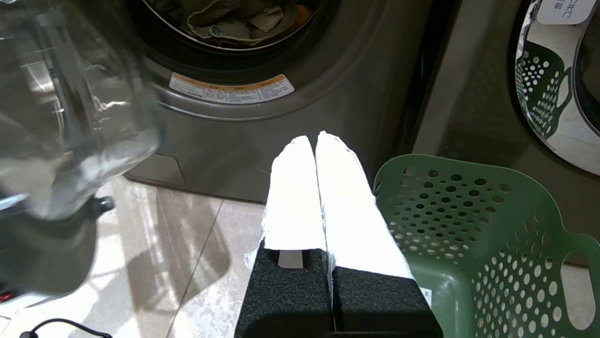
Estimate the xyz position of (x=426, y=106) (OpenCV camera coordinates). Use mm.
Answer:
(211, -106, 652)

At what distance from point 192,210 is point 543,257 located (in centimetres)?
74.4

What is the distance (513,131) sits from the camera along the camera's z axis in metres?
0.63

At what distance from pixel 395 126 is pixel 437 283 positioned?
0.37 meters

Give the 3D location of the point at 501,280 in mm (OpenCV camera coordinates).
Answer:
(358, 199, 701)

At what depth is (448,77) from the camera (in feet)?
1.93

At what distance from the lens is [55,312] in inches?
31.41

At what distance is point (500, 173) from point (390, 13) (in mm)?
315

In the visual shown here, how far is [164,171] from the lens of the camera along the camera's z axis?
3.042 ft

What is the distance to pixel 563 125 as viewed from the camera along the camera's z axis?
57.6 cm

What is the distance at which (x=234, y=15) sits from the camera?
2.558 ft

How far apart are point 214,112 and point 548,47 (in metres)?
0.54

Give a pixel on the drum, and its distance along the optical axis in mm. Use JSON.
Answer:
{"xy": [233, 2], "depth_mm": 745}

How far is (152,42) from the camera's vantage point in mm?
697

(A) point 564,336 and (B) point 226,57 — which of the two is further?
(B) point 226,57

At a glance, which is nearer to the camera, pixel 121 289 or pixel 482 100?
pixel 482 100

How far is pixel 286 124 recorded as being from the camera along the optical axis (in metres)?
0.72
